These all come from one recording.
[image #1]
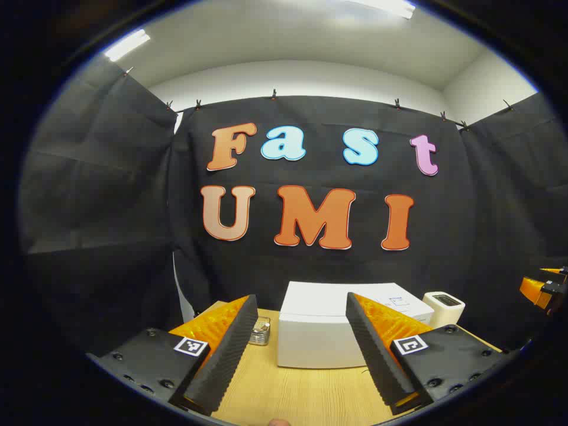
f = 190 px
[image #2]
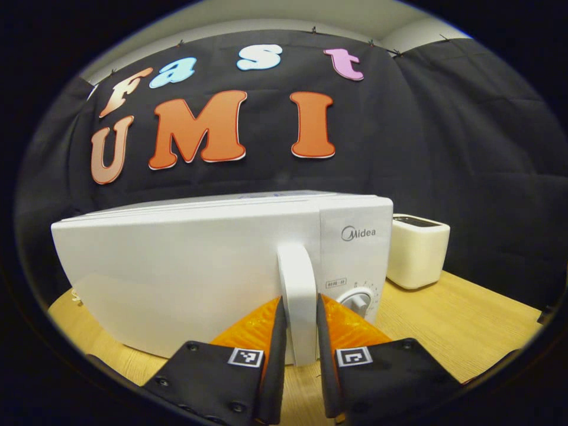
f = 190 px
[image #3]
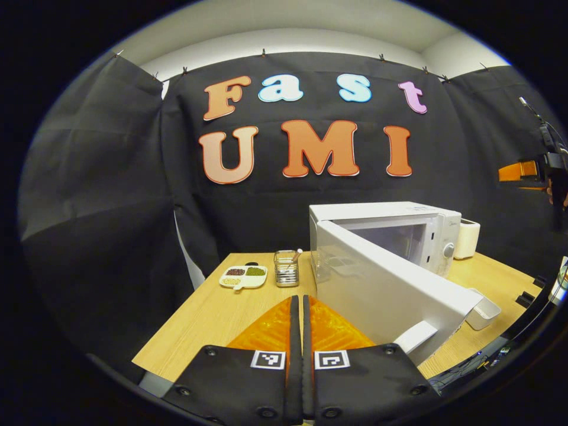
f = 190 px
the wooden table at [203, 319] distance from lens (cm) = 37.8
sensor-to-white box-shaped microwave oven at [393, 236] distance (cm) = 55.5
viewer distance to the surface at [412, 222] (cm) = 39.9
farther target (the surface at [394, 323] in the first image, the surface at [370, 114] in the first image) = surface at [370, 114] in the first image
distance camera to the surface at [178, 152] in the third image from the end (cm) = 104.4
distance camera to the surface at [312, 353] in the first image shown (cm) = 35.5
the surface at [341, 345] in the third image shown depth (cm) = 7.3
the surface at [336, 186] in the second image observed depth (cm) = 65.4
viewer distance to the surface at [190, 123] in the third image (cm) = 87.9
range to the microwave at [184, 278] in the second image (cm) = 11.8
